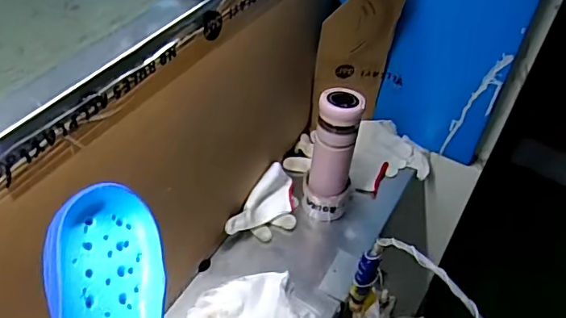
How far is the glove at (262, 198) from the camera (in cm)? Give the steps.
Edges: (281, 164), (226, 233)
Actual size ~ 15.1 cm
Size in pixels = sqrt((281 - 226)**2 + (233 - 164)**2) = 88 px
Focal length ~ 510 px
Distance from the camera = focal length * actual size / size in pixels = 510 * 15.1 / 88 = 87.5 cm
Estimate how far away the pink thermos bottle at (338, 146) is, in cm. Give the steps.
Edges: (343, 87), (319, 220)
Actual size ~ 22.3 cm
Size in pixels = sqrt((343 - 319)**2 + (220 - 87)**2) = 135 px
Distance from the camera = focal length * actual size / size in pixels = 510 * 22.3 / 135 = 84.2 cm
